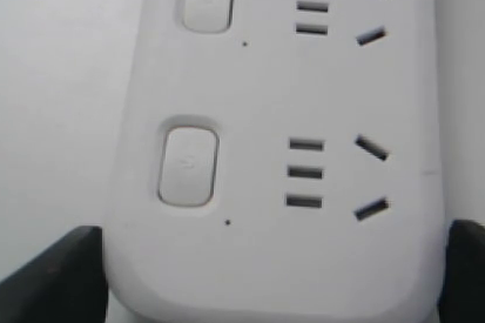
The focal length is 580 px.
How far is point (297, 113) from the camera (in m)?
0.112
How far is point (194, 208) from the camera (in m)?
0.105
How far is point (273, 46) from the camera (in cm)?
11.7
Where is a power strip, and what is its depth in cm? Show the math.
Pixel: (277, 207)
Opposite edges: (126, 111), (436, 111)
Span in pixels = 436 − 126 = 310 px
True span ≈ 6.1 cm
Distance = focal length × true span ÷ span in pixels = 580 × 6.1 ÷ 310 = 11.4 cm
